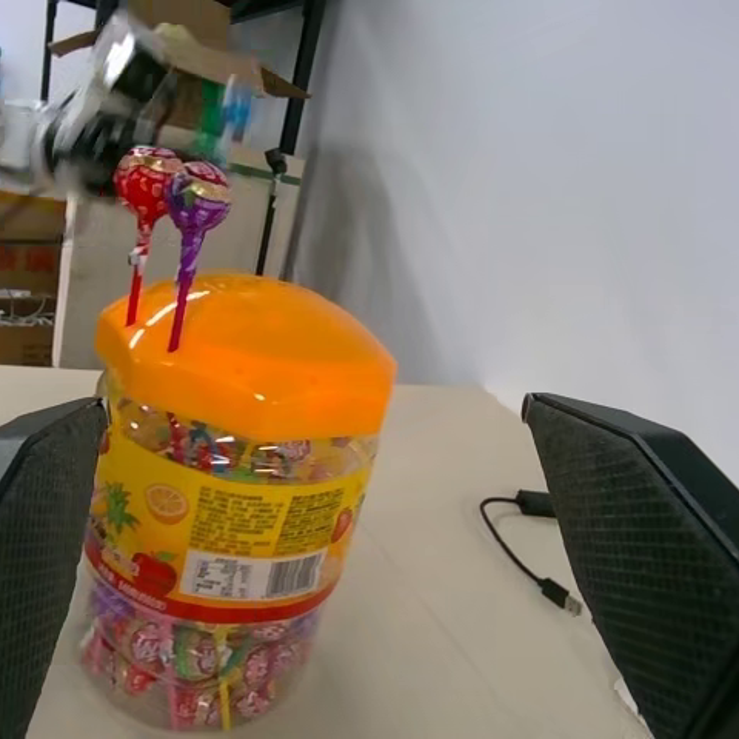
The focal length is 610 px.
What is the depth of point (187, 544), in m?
0.255
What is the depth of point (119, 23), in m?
0.375
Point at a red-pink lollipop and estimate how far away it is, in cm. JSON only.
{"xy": [143, 173], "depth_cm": 23.7}
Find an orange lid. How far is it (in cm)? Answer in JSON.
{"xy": [271, 365], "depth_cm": 24.5}
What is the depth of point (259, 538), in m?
0.256
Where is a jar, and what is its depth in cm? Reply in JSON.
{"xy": [236, 458], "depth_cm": 24.4}
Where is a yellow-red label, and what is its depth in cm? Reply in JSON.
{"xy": [205, 547], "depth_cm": 25.5}
